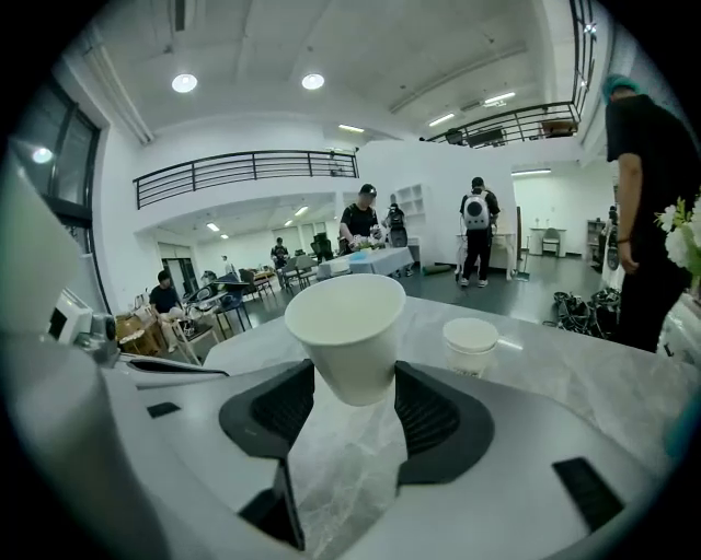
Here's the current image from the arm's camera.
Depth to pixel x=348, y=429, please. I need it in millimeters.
180 millimeters from the camera.

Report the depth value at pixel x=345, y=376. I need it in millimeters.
Around 77 millimeters.

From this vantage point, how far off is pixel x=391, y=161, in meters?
About 3.570 meters.

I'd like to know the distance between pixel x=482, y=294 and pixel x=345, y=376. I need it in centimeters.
Somewhere around 253.5 centimeters.

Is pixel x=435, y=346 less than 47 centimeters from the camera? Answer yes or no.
yes

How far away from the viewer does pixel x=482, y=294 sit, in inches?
Pixel x=482, y=294 sits about 75.4 inches away.

